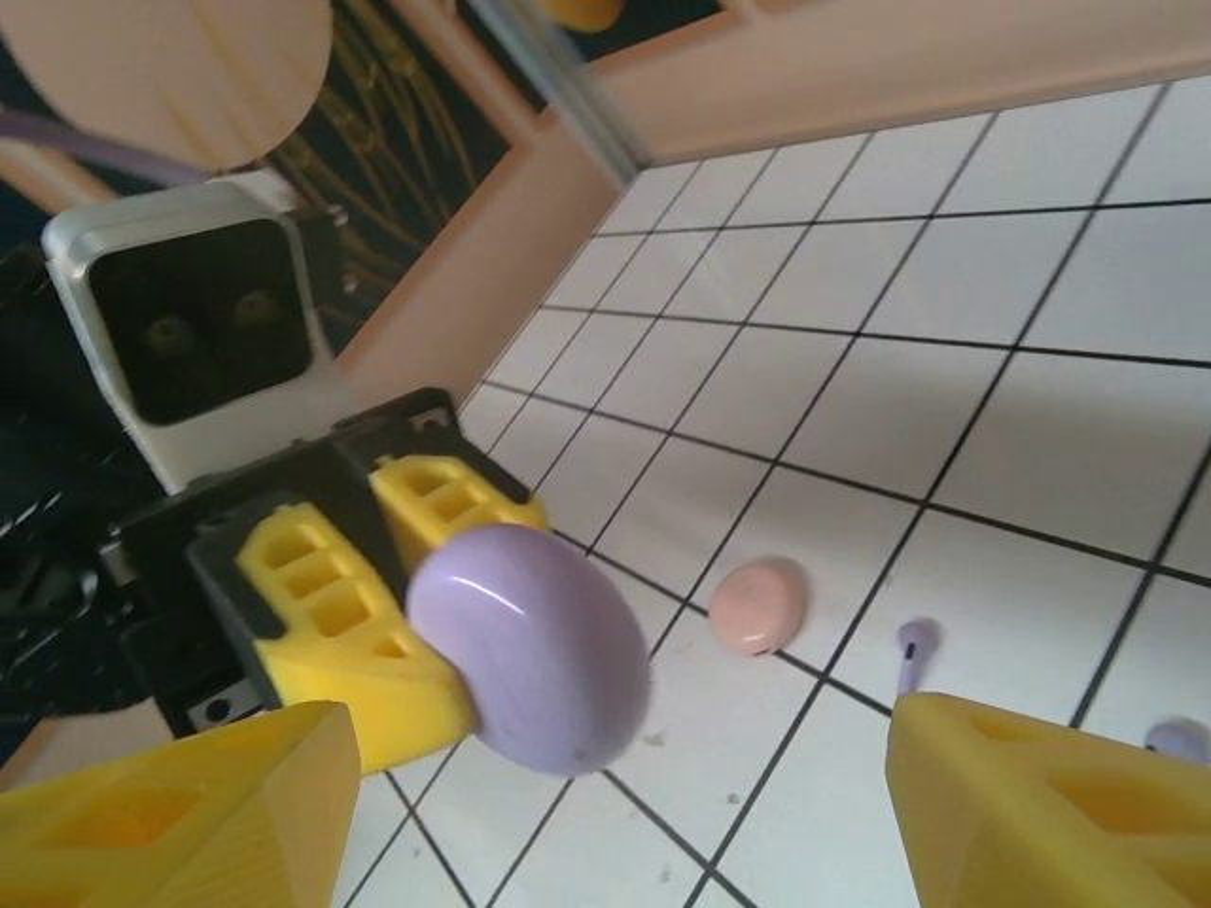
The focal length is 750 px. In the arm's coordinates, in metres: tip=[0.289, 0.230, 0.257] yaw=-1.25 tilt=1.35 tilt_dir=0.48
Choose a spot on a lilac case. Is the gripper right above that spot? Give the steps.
Lilac case: pixel (530, 644)
Going straight down, the gripper lands: below the image
Gap right in the image ≈ -0.019 m
Gap up in the image ≈ 0.022 m
Image right, in the arm's axes = (cos(yaw), sin(yaw)) = (cos(-1.25), sin(-1.25)) = (0.315, -0.949)
Image up, in the arm's axes = (-sin(yaw), cos(yaw)) = (0.949, 0.315)
Move = gap right · image right + gap up · image up = -0.019 · (0.315, -0.949) + 0.022 · (0.949, 0.315) = (0.015, 0.025) m
New position = tip + move = (0.289, 0.230) + (0.015, 0.025) = (0.304, 0.255) m
Distance to move = √(0.015² + 0.025²) = 0.029 m
Lined up (within 0.02 m)? 0.029 ≥ 0.02, so no
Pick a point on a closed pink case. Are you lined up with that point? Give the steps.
Closed pink case: pixel (759, 606)
Going straight down, the gripper lands: below the image
Gap right in the image ≈ -0.067 m
Gap up in the image ≈ 0.183 m
Image right, in the arm's axes = (cos(yaw), sin(yaw)) = (cos(-1.25), sin(-1.25)) = (0.315, -0.949)
Image up, in the arm's axes = (-sin(yaw), cos(yaw)) = (0.949, 0.315)
Move = gap right · image right + gap up · image up = -0.067 · (0.315, -0.949) + 0.183 · (0.949, 0.315) = (0.153, 0.121) m
New position = tip + move = (0.289, 0.230) + (0.153, 0.121) = (0.442, 0.351) m
Distance to move = √(0.153² + 0.121²) = 0.195 m
Lined up (within 0.02 m)? 0.195 ≥ 0.02, so no
